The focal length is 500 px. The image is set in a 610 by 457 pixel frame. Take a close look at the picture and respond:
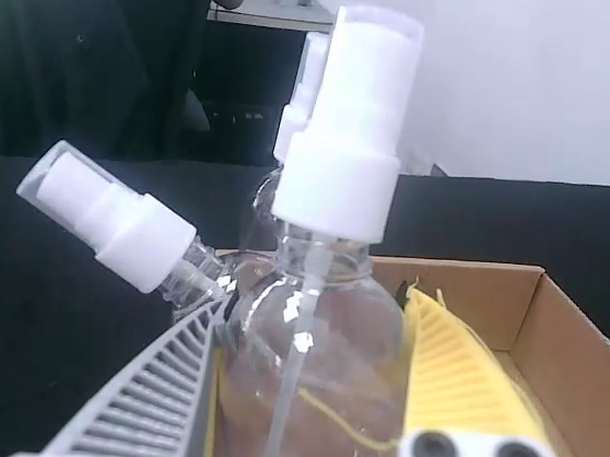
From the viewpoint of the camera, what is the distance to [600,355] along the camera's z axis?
0.679 ft

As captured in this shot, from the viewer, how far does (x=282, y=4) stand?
5.451 ft

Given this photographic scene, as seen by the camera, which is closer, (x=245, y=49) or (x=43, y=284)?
(x=43, y=284)

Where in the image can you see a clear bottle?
[309,387]

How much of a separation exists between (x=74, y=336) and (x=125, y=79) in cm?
38.8

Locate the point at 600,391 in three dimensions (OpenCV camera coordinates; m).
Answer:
(0.122, 0.068, 0.207)

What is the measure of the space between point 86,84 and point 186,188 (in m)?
0.239

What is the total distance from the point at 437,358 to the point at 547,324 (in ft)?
0.523

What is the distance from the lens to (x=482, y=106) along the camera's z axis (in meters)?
1.201

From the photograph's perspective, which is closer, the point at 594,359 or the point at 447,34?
the point at 594,359

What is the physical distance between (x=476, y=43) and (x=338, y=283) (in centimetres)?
128.0

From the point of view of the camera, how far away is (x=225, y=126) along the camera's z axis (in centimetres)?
164.7

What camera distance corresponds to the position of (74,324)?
0.799 feet

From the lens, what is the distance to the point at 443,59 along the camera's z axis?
1.354 meters

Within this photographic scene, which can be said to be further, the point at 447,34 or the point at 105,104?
the point at 447,34

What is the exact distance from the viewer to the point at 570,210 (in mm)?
460

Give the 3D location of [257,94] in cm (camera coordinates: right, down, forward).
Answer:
(-15.6, -44.0, 162.4)

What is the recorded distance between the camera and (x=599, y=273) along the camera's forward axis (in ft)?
1.237
